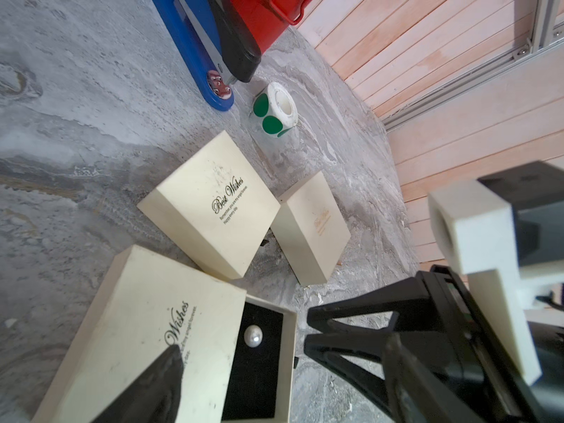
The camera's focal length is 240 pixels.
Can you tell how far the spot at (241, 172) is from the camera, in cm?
19.3 cm

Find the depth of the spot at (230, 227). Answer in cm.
17.1 cm

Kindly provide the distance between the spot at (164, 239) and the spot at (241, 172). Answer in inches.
2.9 in

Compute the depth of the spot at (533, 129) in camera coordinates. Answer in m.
0.593 m

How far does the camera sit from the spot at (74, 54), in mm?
159 mm

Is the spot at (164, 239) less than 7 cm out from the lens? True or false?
false

